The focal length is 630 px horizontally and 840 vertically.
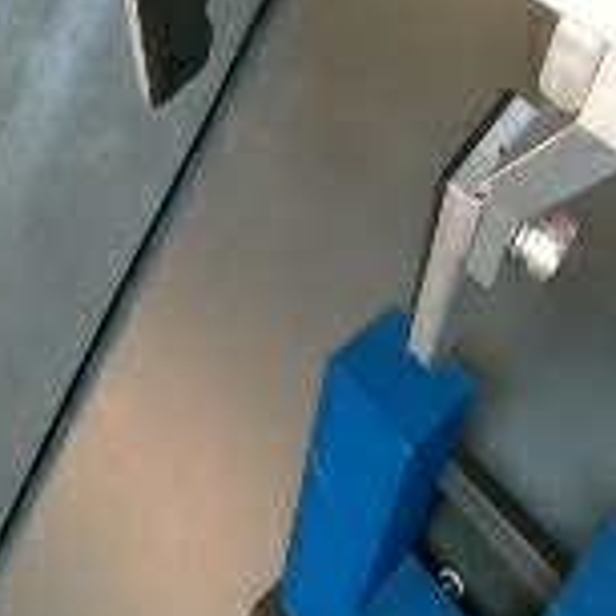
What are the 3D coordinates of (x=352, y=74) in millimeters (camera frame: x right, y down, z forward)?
(20, -80, 290)

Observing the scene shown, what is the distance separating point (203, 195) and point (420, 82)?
0.11m

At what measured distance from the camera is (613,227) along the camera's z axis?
0.23 metres

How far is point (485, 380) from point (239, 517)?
11.7 cm

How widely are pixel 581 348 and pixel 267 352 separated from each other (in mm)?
130

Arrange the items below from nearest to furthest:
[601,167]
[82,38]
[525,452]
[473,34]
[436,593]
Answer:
[601,167], [436,593], [525,452], [473,34], [82,38]

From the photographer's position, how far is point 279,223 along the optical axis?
0.30 meters

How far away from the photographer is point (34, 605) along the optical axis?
1.086ft

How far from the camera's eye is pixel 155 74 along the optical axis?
147 mm

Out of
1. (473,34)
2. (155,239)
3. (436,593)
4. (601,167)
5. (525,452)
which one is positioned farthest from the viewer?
(155,239)

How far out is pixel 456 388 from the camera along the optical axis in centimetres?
17.6

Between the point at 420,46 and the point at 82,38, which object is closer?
the point at 420,46

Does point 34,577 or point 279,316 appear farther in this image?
point 34,577

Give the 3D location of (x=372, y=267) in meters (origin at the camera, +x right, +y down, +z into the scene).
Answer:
(0.027, -0.013, 0.273)

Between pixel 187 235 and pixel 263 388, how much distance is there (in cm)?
7.6

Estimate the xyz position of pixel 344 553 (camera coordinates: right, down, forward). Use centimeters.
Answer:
(1.1, 5.7, 19.5)

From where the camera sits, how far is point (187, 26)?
0.478ft

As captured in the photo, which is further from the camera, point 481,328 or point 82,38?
point 82,38

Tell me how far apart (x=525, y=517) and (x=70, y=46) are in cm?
25.3

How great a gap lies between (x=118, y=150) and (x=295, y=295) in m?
0.11

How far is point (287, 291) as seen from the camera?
0.949 feet

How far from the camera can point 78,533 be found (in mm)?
324

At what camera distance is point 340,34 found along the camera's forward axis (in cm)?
29.6
